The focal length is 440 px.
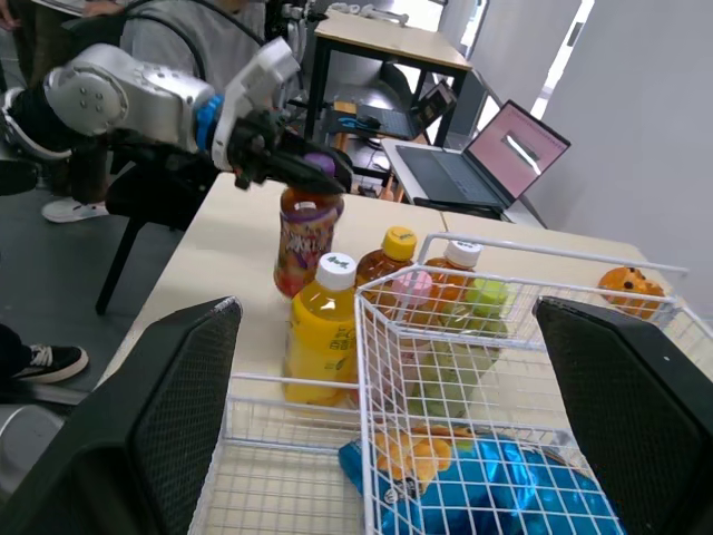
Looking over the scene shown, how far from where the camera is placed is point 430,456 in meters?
0.27

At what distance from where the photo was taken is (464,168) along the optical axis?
1068 millimetres

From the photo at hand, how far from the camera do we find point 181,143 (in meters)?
0.35

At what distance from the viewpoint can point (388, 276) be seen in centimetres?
26.6

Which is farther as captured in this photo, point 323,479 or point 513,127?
point 513,127

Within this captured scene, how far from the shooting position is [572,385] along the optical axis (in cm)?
8.8

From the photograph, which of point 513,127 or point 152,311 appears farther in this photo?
point 513,127

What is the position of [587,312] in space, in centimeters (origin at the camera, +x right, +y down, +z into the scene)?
(4.4, 0.8, 8.3)

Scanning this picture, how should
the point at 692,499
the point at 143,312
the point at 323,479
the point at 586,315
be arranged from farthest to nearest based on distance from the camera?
the point at 143,312
the point at 323,479
the point at 586,315
the point at 692,499

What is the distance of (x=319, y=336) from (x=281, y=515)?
0.422ft

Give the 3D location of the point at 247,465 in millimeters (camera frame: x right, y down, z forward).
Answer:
(-86, 150, 330)

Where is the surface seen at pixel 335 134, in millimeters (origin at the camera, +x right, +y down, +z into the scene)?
(-78, -434, 1404)

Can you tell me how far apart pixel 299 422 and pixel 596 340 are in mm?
323

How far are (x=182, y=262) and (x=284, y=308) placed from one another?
135 millimetres

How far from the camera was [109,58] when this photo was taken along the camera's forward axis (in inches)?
13.09

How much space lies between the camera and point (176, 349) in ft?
0.23

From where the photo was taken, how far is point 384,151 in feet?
3.58

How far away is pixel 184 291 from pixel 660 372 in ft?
1.52

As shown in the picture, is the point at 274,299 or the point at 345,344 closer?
the point at 345,344

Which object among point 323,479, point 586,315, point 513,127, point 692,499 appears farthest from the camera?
point 513,127

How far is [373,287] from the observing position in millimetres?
268

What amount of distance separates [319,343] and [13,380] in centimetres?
115.9

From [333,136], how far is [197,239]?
0.99 metres
